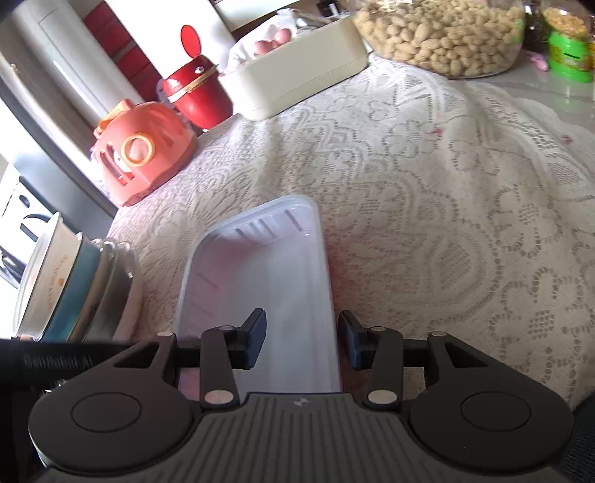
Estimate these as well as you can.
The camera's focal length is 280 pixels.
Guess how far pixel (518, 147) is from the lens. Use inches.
6.8 inches
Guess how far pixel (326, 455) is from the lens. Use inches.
1.5 inches
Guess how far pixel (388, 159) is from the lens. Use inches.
9.3 inches
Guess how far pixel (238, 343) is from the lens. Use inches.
3.7 inches
